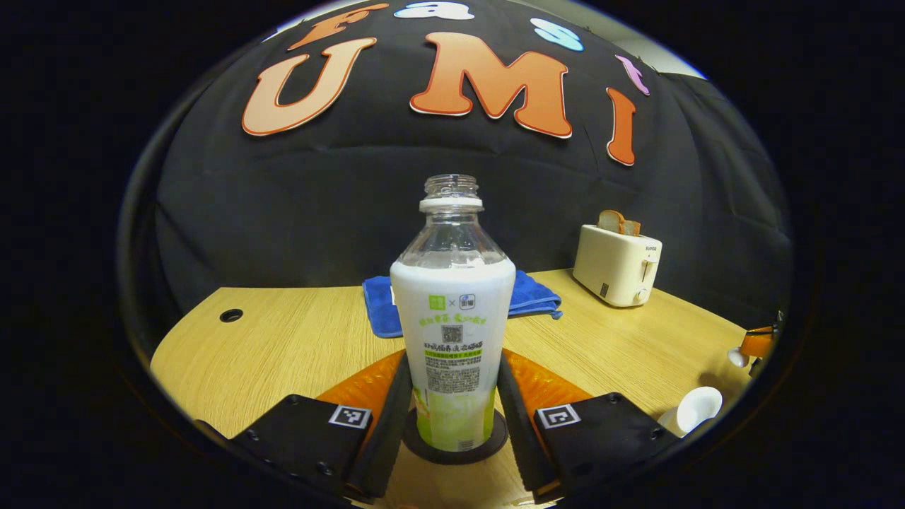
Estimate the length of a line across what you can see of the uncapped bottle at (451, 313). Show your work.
Real size ≈ 5.2 cm
Endpoints: (396, 306), (505, 320)
Apparent size = sqrt((505 - 396)^2 + (320 - 306)^2) = 110 px
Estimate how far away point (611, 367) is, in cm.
22.6
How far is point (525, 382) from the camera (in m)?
0.098
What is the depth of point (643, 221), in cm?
63.1
